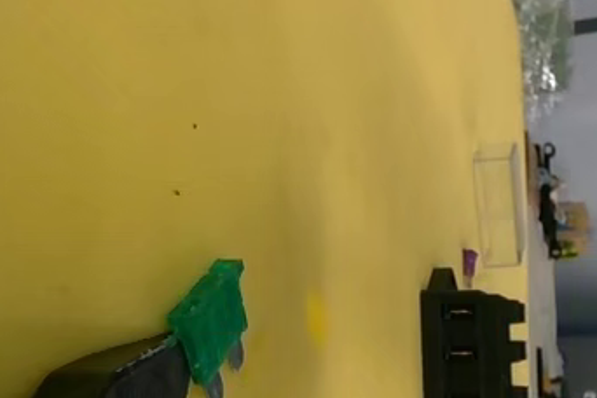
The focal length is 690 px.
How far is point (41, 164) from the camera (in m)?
0.081
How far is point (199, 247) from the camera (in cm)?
11.2
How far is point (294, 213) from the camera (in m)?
0.149
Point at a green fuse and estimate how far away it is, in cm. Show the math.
Location: (206, 322)
Opposite edges: (207, 274), (207, 395)
Apparent span = 395 - 274 = 121 px
Physical span ≈ 1.9 cm
Distance = focal length · physical span / apparent span = 690 · 1.9 / 121 = 10.8 cm
